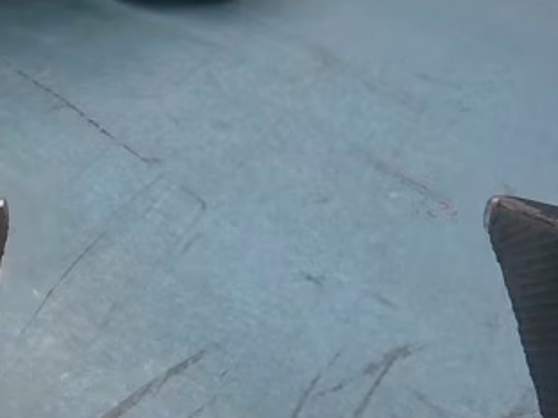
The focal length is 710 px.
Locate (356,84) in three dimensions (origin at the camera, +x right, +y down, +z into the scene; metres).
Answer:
(0.026, -0.042, 0.242)

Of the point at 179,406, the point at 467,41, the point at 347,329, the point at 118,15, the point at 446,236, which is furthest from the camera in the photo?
the point at 467,41

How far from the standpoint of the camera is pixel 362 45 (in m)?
0.262

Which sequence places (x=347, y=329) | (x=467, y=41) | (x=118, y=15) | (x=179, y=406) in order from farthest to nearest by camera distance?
(x=467, y=41) → (x=118, y=15) → (x=347, y=329) → (x=179, y=406)

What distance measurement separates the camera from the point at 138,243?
0.560 ft

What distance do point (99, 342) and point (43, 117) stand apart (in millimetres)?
78

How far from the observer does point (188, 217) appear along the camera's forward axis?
7.12 inches

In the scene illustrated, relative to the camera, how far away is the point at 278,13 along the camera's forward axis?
266 mm

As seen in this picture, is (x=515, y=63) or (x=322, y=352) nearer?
(x=322, y=352)

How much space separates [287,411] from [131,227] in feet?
0.190

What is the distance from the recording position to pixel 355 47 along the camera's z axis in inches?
10.22

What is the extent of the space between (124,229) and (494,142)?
4.87 inches

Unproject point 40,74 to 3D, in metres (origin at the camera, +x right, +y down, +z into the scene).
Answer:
(-0.074, -0.042, 0.210)

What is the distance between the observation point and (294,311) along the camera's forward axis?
0.167m

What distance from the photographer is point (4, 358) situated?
0.141m

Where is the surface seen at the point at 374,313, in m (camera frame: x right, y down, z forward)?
(0.022, 0.024, 0.172)

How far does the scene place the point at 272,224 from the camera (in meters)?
0.186

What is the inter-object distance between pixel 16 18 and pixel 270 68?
8.9 centimetres

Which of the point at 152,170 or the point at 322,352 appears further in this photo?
the point at 152,170

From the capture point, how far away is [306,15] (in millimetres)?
271

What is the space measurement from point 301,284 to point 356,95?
0.087 m

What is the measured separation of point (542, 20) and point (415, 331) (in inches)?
7.49
